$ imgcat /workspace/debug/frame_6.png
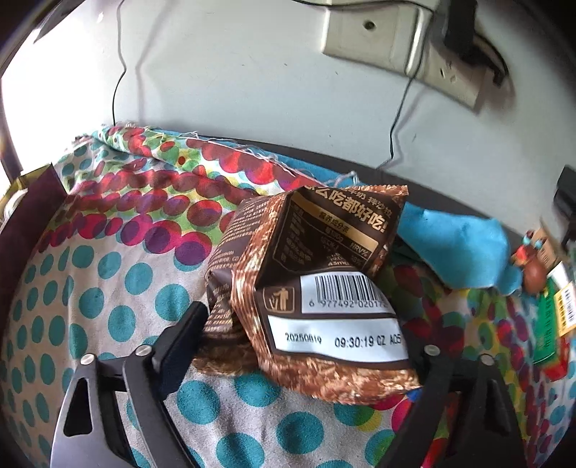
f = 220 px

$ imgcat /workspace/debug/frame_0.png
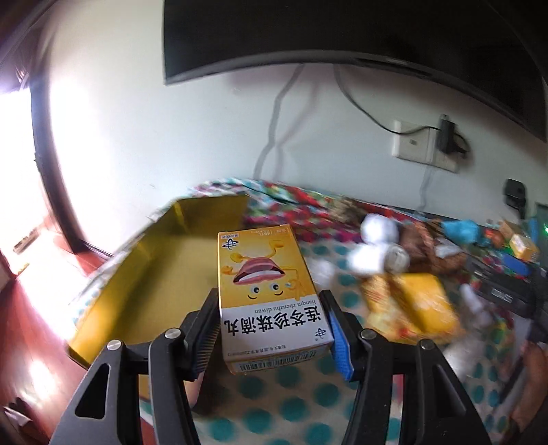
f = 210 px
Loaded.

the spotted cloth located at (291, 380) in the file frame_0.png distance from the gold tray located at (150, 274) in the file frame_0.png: 0.24 meters.
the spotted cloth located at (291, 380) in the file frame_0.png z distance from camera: 0.16 meters.
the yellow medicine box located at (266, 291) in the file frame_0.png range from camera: 0.10 meters.
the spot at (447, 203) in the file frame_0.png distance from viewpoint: 0.38 meters.
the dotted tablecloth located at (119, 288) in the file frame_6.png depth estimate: 0.12 meters.
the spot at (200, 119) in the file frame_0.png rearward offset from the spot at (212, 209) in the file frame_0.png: 0.09 meters.
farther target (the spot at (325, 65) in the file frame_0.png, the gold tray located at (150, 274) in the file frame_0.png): The spot at (325, 65) in the file frame_0.png.
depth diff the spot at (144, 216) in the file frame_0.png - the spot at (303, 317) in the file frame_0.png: 0.68 meters.
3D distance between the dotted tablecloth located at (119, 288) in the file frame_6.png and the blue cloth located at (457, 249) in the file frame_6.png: 0.26 meters.
